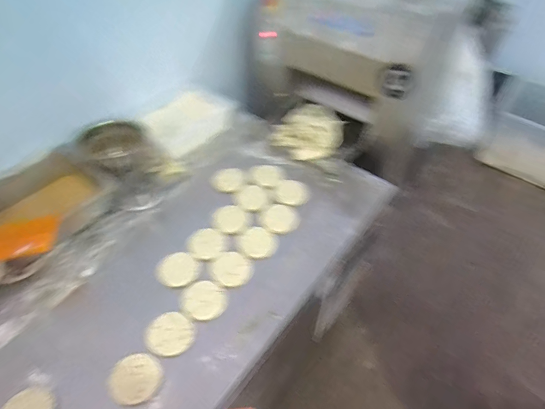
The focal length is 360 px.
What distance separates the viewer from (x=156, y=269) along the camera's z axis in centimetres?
90.1

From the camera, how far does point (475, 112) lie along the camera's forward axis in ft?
4.473

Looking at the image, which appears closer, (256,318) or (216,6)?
(256,318)

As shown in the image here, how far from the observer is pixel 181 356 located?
76.3cm

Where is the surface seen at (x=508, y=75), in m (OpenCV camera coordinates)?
(1.364, -0.741, 2.097)

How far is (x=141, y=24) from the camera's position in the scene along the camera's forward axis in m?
0.835

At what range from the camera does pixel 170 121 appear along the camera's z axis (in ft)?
3.741

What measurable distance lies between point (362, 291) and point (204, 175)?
4.260 ft

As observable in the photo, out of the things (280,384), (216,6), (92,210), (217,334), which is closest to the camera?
(217,334)

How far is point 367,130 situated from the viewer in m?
1.204

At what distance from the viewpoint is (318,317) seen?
120.8 cm

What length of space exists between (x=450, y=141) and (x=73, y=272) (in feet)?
4.507

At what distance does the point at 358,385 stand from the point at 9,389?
1301 mm

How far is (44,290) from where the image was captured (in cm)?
84.8

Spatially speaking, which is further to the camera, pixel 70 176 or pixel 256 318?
pixel 70 176

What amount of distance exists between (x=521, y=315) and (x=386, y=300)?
63.2 cm

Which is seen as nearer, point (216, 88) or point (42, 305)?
point (42, 305)

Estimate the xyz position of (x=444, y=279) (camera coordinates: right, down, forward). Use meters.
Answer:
(0.934, 0.408, 1.976)

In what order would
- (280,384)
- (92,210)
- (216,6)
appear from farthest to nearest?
(280,384) → (216,6) → (92,210)

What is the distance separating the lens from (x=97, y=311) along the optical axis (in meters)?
0.834

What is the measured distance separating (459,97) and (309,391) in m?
1.313

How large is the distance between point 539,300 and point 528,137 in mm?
1042

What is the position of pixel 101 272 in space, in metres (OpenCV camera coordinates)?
(-0.422, 0.166, 0.894)
